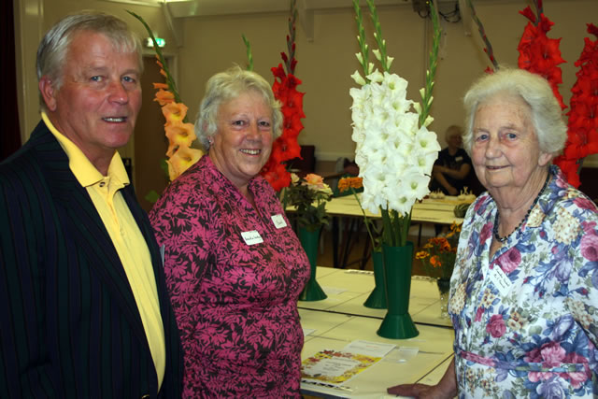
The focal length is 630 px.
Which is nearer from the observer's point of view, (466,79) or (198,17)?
(466,79)

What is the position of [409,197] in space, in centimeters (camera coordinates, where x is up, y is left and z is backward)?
(1, -39, -224)

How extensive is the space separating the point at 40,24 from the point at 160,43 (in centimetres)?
286

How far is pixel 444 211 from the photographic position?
5.50 m

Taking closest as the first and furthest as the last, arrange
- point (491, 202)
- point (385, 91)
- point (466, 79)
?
point (491, 202), point (385, 91), point (466, 79)

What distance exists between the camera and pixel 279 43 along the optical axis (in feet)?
35.1

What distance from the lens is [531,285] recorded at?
1482mm

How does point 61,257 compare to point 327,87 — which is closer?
point 61,257

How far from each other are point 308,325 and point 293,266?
0.74 meters

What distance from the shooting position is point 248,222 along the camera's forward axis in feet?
6.51

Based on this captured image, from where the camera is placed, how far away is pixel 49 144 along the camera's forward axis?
135cm

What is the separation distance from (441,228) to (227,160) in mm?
5520

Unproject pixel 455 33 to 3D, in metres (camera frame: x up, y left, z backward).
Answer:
(2.45, -2.30, -9.26)

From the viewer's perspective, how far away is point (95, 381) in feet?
4.29

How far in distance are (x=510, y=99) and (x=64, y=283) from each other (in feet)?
3.72

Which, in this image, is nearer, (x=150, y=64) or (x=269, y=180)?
(x=269, y=180)

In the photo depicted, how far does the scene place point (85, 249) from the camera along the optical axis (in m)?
1.30

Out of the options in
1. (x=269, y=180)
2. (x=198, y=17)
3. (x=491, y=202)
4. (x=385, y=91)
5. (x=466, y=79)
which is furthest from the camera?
(x=198, y=17)

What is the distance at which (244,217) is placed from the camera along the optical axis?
200 cm

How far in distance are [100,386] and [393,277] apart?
1.31m

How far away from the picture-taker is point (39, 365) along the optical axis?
1.23 meters

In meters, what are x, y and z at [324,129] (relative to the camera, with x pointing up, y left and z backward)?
(1.16, -0.43, -10.41)

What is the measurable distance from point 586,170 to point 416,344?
653 cm
